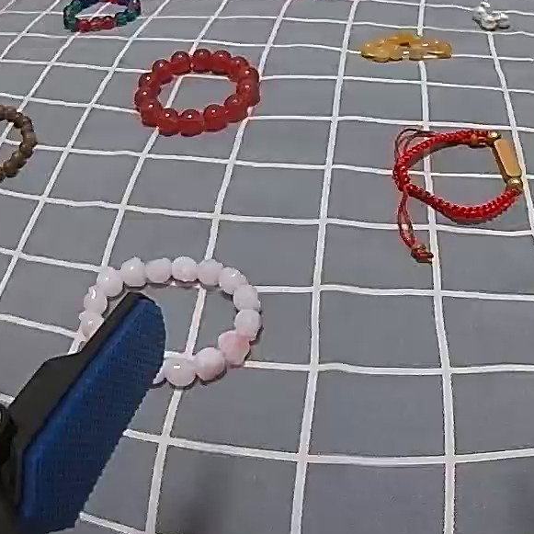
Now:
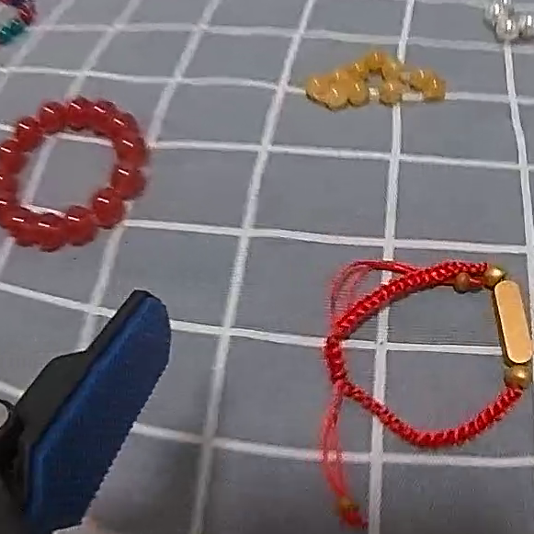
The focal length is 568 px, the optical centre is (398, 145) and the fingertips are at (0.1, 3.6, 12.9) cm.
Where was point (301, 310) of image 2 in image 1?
[374, 156]
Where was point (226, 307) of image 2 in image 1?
[327, 155]
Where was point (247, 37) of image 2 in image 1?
[314, 23]
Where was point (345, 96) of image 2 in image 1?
[387, 54]
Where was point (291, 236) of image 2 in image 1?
[364, 119]
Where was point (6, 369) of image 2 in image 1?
[165, 199]
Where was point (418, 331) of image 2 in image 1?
[449, 167]
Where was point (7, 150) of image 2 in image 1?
[149, 78]
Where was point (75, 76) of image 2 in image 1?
[190, 42]
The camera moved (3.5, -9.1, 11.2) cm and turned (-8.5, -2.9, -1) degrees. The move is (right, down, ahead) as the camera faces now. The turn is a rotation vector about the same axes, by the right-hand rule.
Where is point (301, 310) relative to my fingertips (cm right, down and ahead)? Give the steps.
In image 1: (374, 156)
Lens distortion: small
Without the rotation = (374, 156) rotated by (8.5, 2.9, 1) degrees = (403, 71)
Parallax in y = 71 - 310 = -239 px
Pixels from centre = 71 - 145 = -74 px
Depth = (focal length * move down - pixels from centre * move ahead) / parallax = (568 * (-9.1) - (-74) * 11.2) / (-239) = (-5168.8 - (-828.8)) / (-239) = -4340 / (-239) = 18.2 cm
Right of the camera ~ -3.3 cm
Down from the camera ~ 5.5 cm
From the fingertips = (right, down, depth) - fingertips = (-3.3, 5.5, 18.2) - (0.1, 3.6, 12.9) = (-3.4, 1.9, 5.3) cm
Between the fingers? no
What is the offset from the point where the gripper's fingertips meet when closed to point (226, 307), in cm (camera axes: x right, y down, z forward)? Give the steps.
In image 1: (327, 155)
Lens distortion: significant, but it mostly cancels in the depth
Without the rotation = (327, 155) rotated by (8.5, 2.9, 1) degrees = (356, 69)
Parallax in y = 69 - 307 = -238 px
Pixels from centre = 69 - 145 = -76 px
Depth = (focal length * move down - pixels from centre * move ahead) / parallax = (568 * (-9.1) - (-76) * 11.2) / (-238) = (-5168.8 - (-851.2)) / (-238) = -4317.6 / (-238) = 18.1 cm
Right of the camera ~ -5.9 cm
Down from the camera ~ 5.5 cm
From the fingertips = (right, down, depth) - fingertips = (-5.9, 5.5, 18.1) - (0.1, 3.6, 12.9) = (-6.0, 1.9, 5.2) cm
Between the fingers? no
